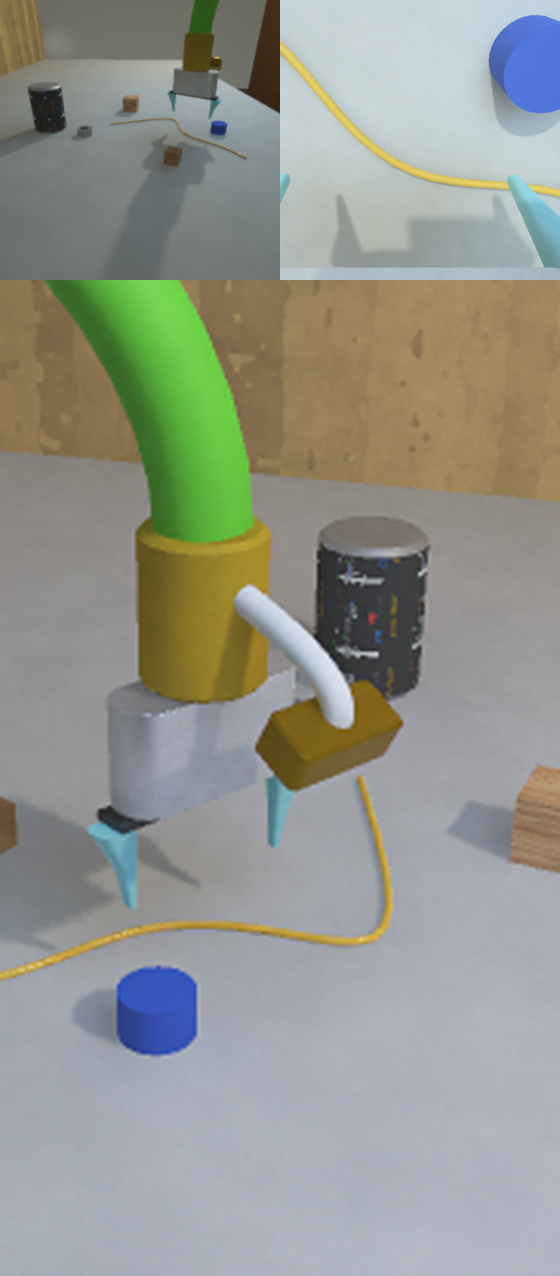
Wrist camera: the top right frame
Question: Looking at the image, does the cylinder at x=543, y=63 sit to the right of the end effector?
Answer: Yes.

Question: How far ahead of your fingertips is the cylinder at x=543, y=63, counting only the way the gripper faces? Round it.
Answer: 0.02 m.

